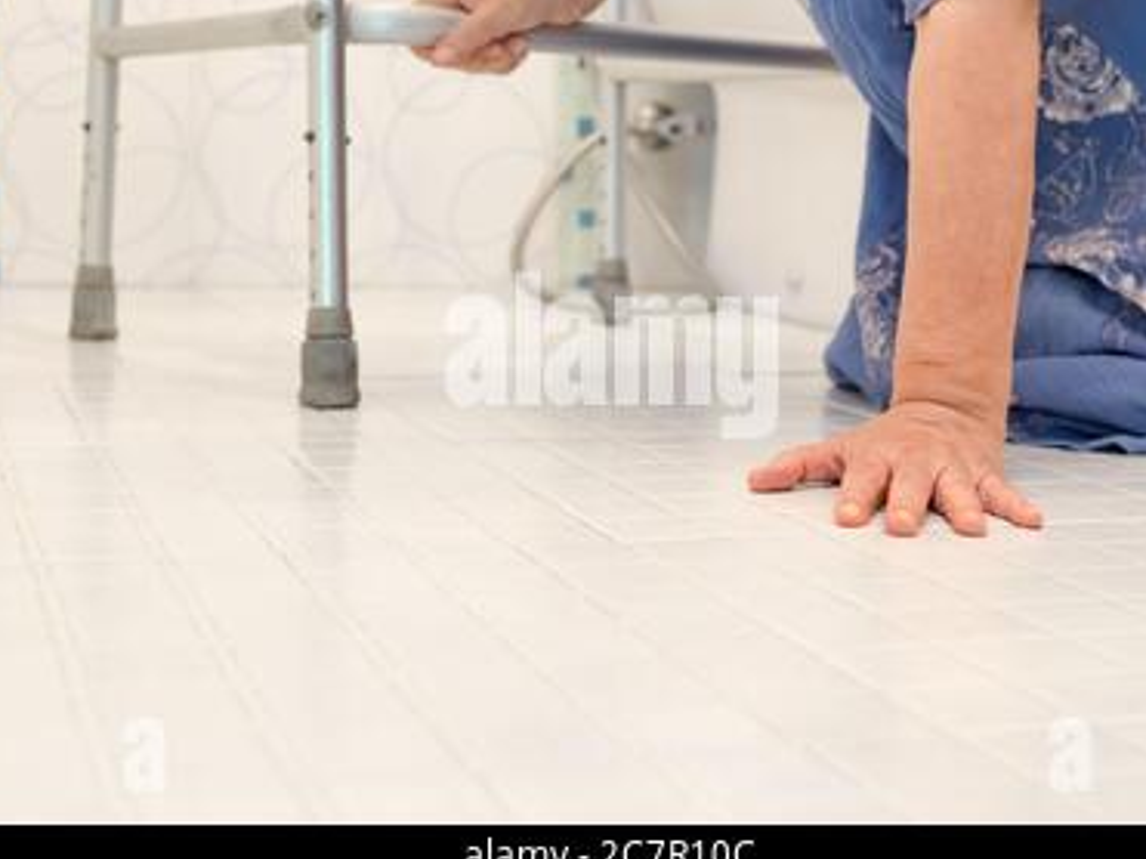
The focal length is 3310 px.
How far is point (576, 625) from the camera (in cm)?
129.7
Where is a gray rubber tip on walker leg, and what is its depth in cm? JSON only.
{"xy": [332, 363], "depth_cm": 177.2}
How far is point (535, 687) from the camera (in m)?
1.225
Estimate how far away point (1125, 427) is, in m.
1.700
